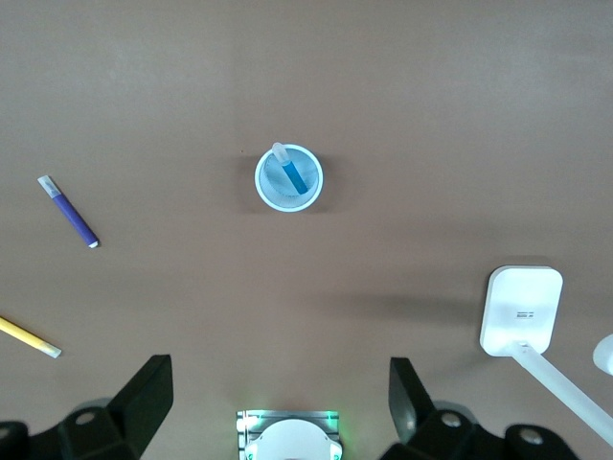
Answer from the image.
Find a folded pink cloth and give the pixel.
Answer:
Not in the image
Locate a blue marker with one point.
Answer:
(295, 176)
